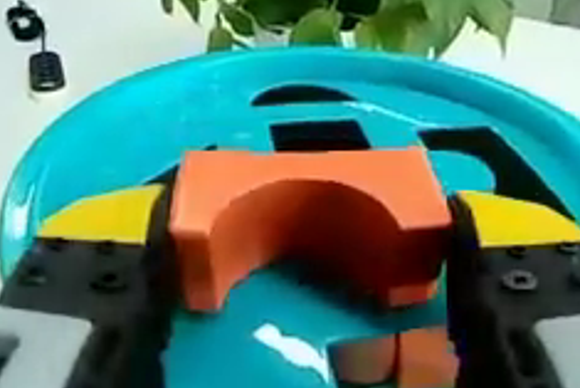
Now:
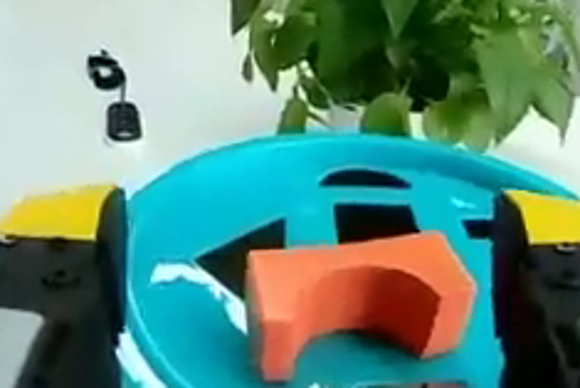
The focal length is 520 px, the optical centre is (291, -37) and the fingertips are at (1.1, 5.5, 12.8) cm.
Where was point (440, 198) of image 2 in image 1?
[389, 112]
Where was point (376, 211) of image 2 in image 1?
[318, 129]
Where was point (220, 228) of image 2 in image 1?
[149, 163]
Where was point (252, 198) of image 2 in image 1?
[177, 124]
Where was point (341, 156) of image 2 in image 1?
[273, 73]
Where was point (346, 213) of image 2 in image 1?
[285, 134]
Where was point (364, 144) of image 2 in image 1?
[297, 57]
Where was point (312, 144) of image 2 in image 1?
[239, 61]
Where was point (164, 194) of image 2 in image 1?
[79, 125]
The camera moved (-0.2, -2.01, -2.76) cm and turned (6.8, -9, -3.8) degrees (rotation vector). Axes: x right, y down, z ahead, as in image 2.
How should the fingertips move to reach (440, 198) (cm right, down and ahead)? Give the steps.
In image 1: (389, 112)
Lens distortion: too large to triangulate
Depth by eye ≈ 21.2 cm
Right of the camera ≈ 6.8 cm
Down from the camera ≈ 10.7 cm
From the fingertips = (right, down, depth) − fingertips = (6.8, 10.7, 21.2) − (1.1, 5.5, 12.8) = (5.7, 5.2, 8.4) cm
Between the fingers? no
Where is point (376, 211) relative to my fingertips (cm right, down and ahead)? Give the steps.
In image 1: (318, 129)
Lens distortion: too large to triangulate
Depth by eye ≈ 20.1 cm
Right of the camera ≈ 3.6 cm
Down from the camera ≈ 10.5 cm
From the fingertips = (right, down, depth) − fingertips = (3.6, 10.5, 20.1) − (1.1, 5.5, 12.8) = (2.5, 5.0, 7.3) cm
Between the fingers? no
